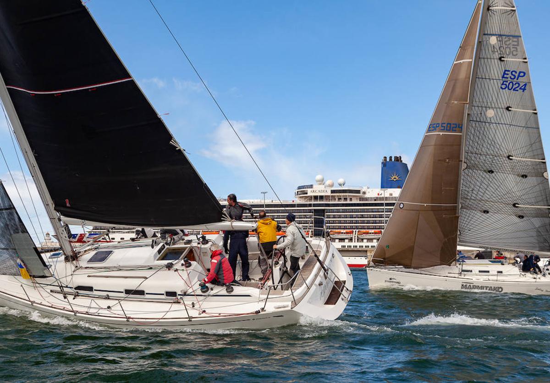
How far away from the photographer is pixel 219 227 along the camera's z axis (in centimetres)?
888

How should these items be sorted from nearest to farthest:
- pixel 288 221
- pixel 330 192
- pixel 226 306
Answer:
pixel 226 306 < pixel 288 221 < pixel 330 192

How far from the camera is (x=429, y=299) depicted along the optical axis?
13914 mm

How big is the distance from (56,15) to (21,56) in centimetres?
105

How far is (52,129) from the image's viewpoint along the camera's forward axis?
348 inches

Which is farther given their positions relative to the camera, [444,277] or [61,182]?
[444,277]

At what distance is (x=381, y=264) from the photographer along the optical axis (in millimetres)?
17438

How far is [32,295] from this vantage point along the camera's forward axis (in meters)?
9.05

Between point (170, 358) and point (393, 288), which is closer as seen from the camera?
point (170, 358)

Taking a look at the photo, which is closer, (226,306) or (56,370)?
(56,370)

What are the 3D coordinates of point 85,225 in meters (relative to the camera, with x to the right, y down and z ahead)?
(-3.94, 0.71, 9.47)

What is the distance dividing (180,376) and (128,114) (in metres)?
4.99

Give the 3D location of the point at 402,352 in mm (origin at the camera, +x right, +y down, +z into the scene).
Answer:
(1922, 2431, 6895)

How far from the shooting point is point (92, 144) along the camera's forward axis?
8.80m

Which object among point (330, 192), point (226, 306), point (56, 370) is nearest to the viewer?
point (56, 370)

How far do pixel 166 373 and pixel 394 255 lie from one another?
1289 cm

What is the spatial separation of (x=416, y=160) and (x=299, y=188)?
155 feet

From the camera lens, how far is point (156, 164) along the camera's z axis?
28.6ft

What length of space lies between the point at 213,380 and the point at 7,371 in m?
2.87

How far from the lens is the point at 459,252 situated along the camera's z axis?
824 inches

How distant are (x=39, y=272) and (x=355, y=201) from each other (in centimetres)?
5246

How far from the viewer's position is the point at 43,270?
9305mm

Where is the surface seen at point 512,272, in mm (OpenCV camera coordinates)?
(9157, 3126, 17578)
